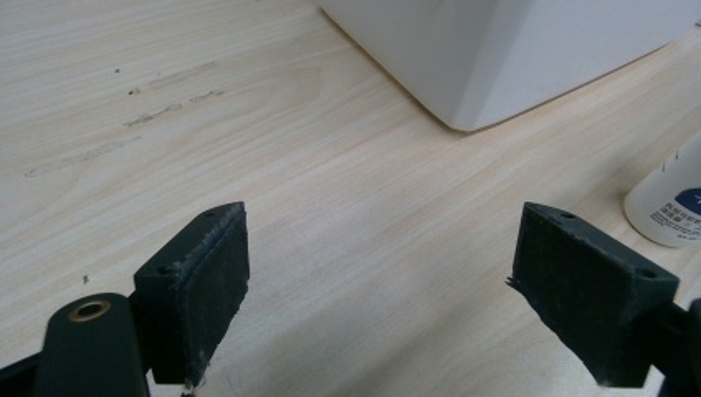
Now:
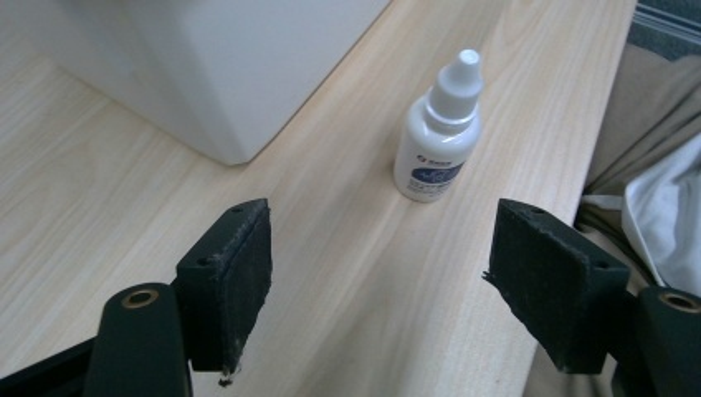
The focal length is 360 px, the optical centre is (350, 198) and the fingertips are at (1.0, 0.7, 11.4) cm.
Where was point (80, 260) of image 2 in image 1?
[281, 150]
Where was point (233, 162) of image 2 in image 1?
[457, 127]
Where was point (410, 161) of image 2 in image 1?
[683, 180]
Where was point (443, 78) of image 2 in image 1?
out of view
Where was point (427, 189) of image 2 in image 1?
[684, 223]
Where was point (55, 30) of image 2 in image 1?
out of view
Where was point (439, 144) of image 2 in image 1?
out of view
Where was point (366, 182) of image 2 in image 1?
[587, 200]
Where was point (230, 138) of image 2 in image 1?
[480, 99]
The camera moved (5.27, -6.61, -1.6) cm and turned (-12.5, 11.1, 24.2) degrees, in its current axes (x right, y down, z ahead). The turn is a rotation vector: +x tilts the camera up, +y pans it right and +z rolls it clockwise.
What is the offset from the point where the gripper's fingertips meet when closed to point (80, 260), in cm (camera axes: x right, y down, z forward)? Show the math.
In image 1: (281, 150)
Lens distortion: small
Corrected for the turn = (281, 150) rotated by (12.5, -11.1, -24.2) degrees = (168, 115)
Parallax in y = 115 - 260 = -145 px
Pixels from centre = 115 - 198 = -83 px
Depth = (focal length * move down - pixels from centre * move ahead) / parallax = (360 * (-6.61) - (-83) * (-1.6)) / (-145) = (-2379.6 - 132.8) / (-145) = -2512.4 / (-145) = 17.3 cm
Right of the camera ~ -13.2 cm
Down from the camera ~ 3.0 cm
From the fingertips = (right, down, depth) - fingertips = (-13.2, 3.0, 17.3) - (1.0, 0.7, 11.4) = (-14.2, 2.3, 5.9) cm
Between the fingers? no
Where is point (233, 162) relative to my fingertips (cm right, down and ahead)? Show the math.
In image 1: (457, 127)
Lens distortion: small
Corrected for the turn = (457, 127) rotated by (12.5, -11.1, -24.2) degrees = (335, 20)
Parallax in y = 20 - 162 = -142 px
Pixels from centre = 20 - 198 = -178 px
Depth = (focal length * move down - pixels from centre * move ahead) / parallax = (360 * (-6.61) - (-178) * (-1.6)) / (-142) = (-2379.6 - 284.8) / (-142) = -2664.4 / (-142) = 18.8 cm
Right of the camera = (x - centre x) * depth / focal length = (233 - 350) * 18.8 / 360 = -6.1 cm
Down from the camera = (y - centre y) * depth / focal length = (162 - 198) * 18.8 / 360 = -1.9 cm
From the fingertips = (right, down, depth) - fingertips = (-6.1, -1.9, 18.8) - (1.0, 0.7, 11.4) = (-7.1, -2.6, 7.4) cm
Between the fingers? no
